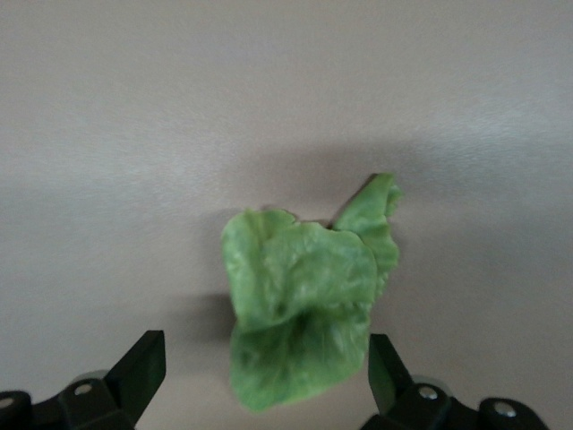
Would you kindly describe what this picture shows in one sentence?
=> A piece of green leafy lettuce rests on a plain greyish surface, with two black gripper fingers visible at the bottom of the picture.
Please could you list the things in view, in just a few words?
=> Lettuce leaf, black gripper fingers, plain grey surface
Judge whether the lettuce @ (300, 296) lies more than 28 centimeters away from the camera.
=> nope
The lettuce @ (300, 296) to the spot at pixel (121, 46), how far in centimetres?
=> 15.4
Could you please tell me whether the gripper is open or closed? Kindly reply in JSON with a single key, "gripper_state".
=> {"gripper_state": "open"}
